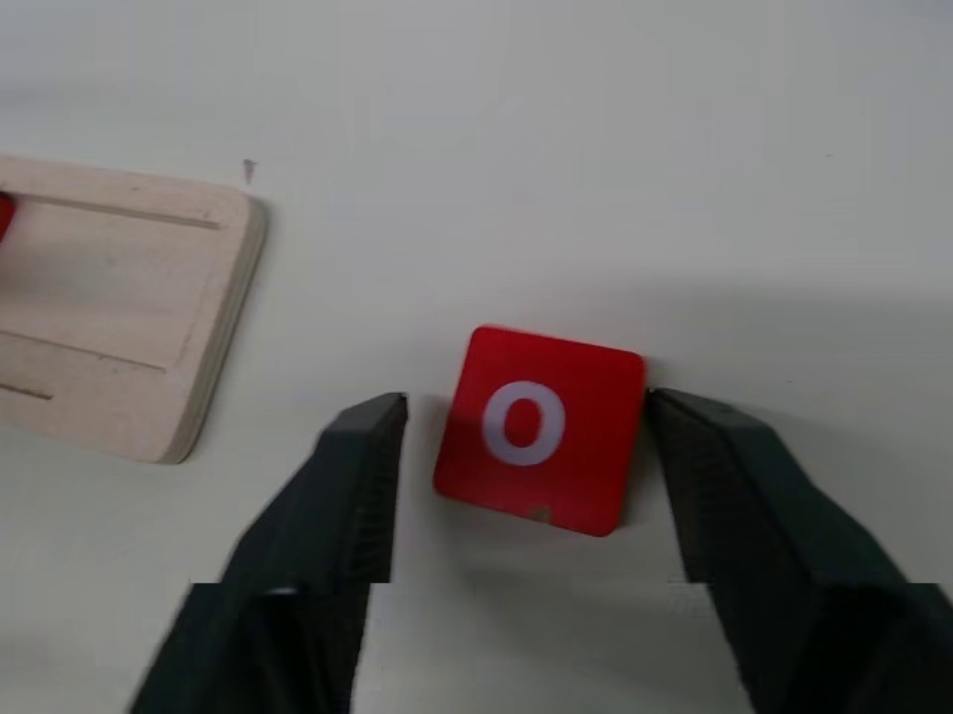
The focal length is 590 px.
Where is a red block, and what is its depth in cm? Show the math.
Location: (547, 408)
Edge pixels: (453, 404), (632, 449)
Span in pixels = √((632 − 453)² + (449 − 404)²) = 185 px
True span ≈ 3.2 cm
Distance from the camera = focal length × true span ÷ span in pixels = 590 × 3.2 ÷ 185 = 10.2 cm
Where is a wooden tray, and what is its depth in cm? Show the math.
Location: (127, 268)
Edge pixels: (98, 447), (135, 174)
Span in pixels = √((135 − 98)² + (447 − 174)²) = 275 px
True span ≈ 6.4 cm
Distance from the camera = focal length × true span ÷ span in pixels = 590 × 6.4 ÷ 275 = 13.7 cm
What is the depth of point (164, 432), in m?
0.122
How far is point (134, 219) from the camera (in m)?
0.137
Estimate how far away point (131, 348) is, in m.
0.128
